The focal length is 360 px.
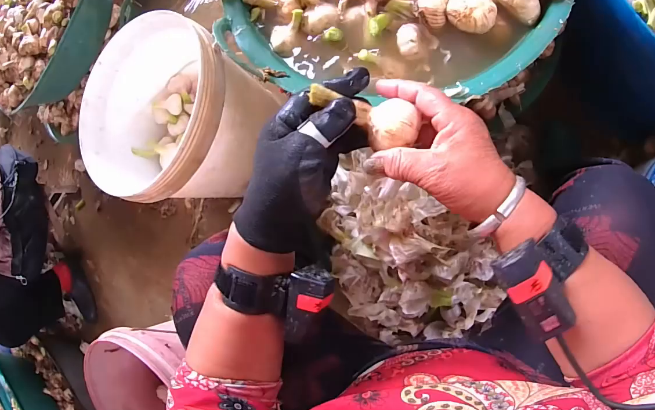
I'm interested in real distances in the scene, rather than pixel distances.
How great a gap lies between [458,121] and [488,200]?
6.1 centimetres

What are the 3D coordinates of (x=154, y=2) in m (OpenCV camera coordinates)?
(-0.630, -0.660, 0.986)

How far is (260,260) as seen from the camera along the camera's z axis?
28.3cm

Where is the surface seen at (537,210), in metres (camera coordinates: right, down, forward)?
(0.146, 0.009, 0.220)

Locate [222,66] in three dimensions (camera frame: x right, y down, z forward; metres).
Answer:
(-0.162, -0.198, 0.484)

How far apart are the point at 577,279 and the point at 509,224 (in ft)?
0.22

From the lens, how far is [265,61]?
1.427 ft

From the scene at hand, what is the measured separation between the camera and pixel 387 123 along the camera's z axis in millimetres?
266

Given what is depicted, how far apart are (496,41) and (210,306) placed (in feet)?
1.43

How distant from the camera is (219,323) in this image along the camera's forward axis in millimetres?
284

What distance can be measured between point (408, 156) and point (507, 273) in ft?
0.36

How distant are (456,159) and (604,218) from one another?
0.494 ft

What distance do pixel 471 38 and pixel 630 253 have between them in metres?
0.31

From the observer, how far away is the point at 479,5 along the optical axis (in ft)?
1.12

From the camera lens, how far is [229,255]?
28.7cm

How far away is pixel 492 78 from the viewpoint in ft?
1.14

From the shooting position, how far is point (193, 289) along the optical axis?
34.3cm

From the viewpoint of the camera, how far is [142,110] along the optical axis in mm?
673
